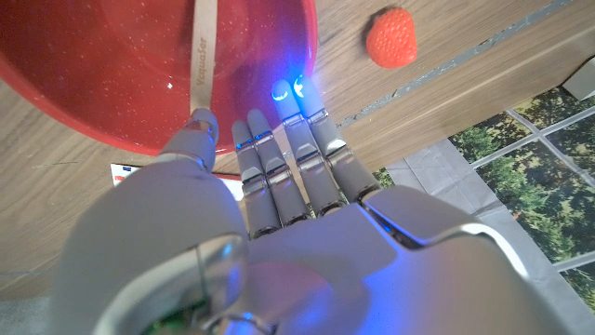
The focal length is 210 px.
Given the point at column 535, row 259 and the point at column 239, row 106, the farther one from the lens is the point at column 535, row 259.
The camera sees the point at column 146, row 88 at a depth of 165 mm.
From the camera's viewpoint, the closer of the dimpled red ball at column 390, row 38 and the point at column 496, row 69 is the dimpled red ball at column 390, row 38.
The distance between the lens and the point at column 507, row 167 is 429 mm.
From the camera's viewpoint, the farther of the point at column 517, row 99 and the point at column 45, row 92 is the point at column 517, row 99.
